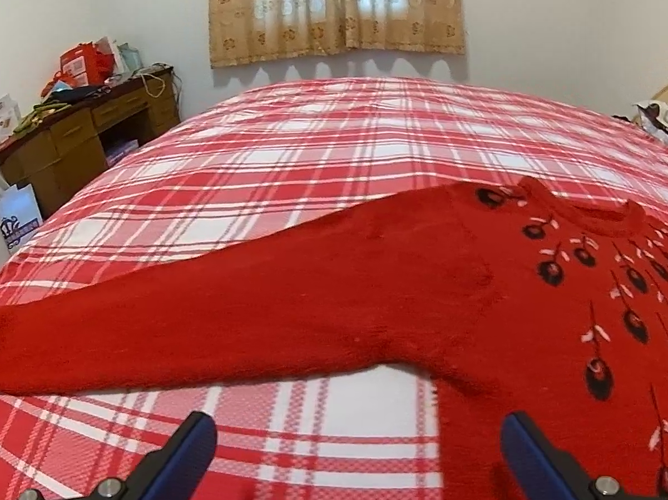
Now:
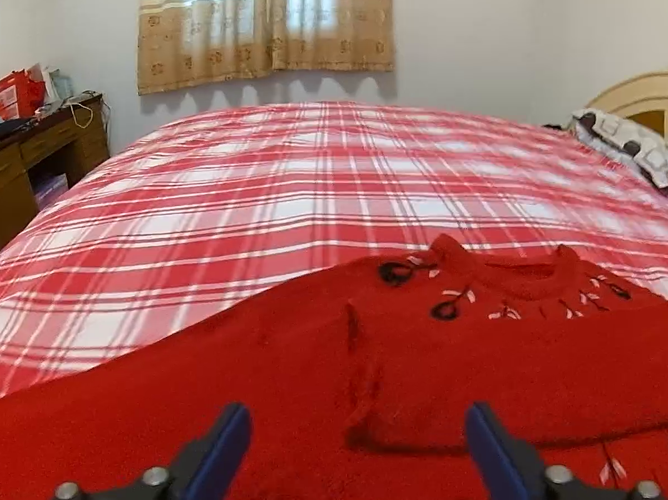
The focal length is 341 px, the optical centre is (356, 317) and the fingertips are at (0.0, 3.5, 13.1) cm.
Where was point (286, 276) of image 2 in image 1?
[394, 192]
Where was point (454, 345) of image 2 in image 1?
[542, 256]
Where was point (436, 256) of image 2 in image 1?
[523, 191]
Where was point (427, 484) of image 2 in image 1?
[532, 346]
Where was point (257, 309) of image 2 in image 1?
[371, 211]
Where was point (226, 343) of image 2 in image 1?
[341, 234]
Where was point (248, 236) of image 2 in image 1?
[352, 167]
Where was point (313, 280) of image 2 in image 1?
[421, 193]
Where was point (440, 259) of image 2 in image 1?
[527, 193]
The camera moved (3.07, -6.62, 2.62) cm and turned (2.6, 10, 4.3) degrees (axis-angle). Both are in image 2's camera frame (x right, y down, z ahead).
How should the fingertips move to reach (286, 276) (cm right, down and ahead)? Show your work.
Same point in image 1: (394, 192)
Lens distortion: too large to triangulate
Depth ≈ 28.1 cm
Right of the camera = (x - centre x) · depth / focal length = (286 - 356) · 28.1 / 341 = -5.8 cm
Down from the camera = (y - centre y) · depth / focal length = (276 - 317) · 28.1 / 341 = -3.4 cm
From the fingertips = (right, down, depth) - fingertips = (-5.8, -3.4, 28.1) - (0.0, 3.5, 13.1) = (-5.8, -6.9, 15.0) cm
Between the fingers? no
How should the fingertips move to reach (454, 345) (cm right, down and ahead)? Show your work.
Same point in image 1: (542, 256)
Lens distortion: too large to triangulate
Depth ≈ 22.9 cm
Right of the camera ≈ 6.8 cm
Down from the camera ≈ 1.9 cm
From the fingertips = (right, down, depth) - fingertips = (6.8, 1.9, 22.9) - (0.0, 3.5, 13.1) = (6.8, -1.6, 9.8) cm
Between the fingers? no
